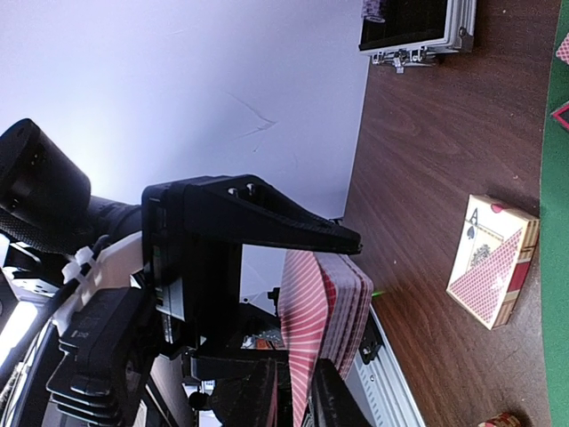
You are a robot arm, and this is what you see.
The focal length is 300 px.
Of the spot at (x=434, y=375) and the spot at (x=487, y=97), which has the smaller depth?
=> the spot at (x=487, y=97)
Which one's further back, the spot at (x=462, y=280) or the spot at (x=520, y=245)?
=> the spot at (x=462, y=280)
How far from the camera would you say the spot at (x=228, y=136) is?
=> 20.9 in
